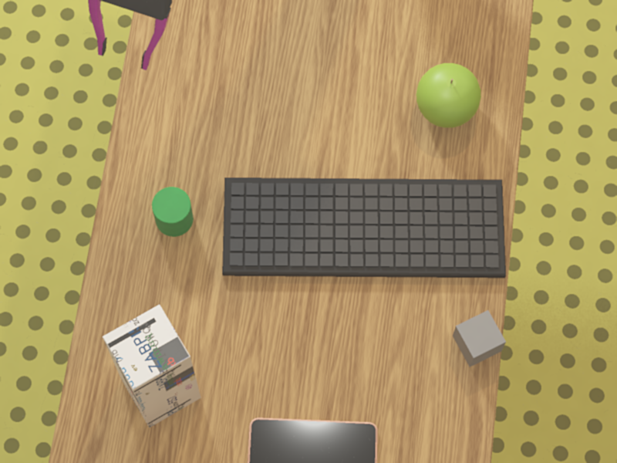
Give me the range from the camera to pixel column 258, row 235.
About 6.4 ft.
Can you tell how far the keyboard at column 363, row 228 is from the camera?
About 6.4 ft.
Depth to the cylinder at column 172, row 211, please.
About 6.3 ft.
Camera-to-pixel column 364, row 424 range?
About 6.2 ft.
